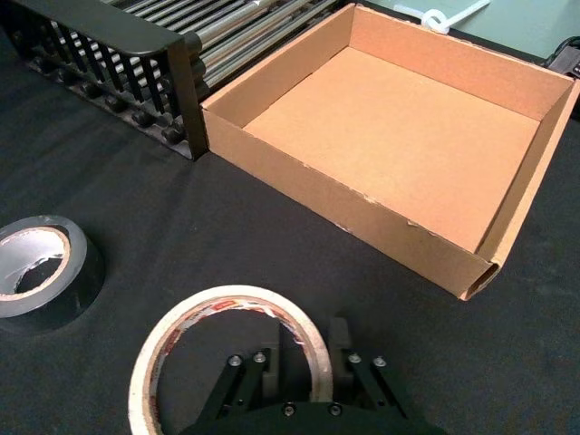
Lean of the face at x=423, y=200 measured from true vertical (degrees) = 90
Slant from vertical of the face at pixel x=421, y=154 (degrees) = 90
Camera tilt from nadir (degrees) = 37
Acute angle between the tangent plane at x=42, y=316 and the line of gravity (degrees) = 1
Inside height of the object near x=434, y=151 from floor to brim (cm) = 4
